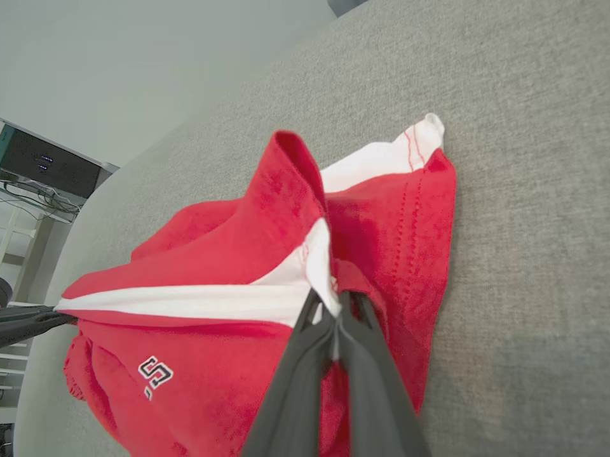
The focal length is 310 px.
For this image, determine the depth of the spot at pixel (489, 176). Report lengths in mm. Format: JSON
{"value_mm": 111}
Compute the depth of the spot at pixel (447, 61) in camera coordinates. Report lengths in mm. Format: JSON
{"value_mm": 147}
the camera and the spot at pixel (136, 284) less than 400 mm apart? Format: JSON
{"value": true}
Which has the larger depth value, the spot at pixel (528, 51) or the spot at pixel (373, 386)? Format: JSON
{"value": "spot at pixel (528, 51)"}
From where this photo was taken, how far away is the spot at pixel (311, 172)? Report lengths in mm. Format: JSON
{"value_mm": 105}
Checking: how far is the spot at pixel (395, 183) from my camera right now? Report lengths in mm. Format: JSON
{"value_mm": 123}
